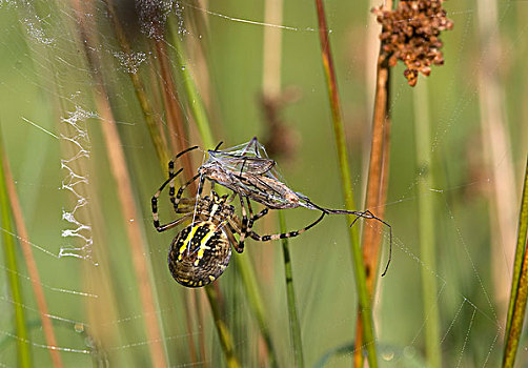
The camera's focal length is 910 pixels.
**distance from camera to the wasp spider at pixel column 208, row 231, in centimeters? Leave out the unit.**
19.2

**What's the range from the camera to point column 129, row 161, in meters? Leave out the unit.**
0.188

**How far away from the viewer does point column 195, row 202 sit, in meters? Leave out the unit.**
0.198

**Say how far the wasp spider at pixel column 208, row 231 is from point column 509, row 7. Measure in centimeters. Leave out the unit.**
8.9

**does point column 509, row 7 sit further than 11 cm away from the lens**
yes

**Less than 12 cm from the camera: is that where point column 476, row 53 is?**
no

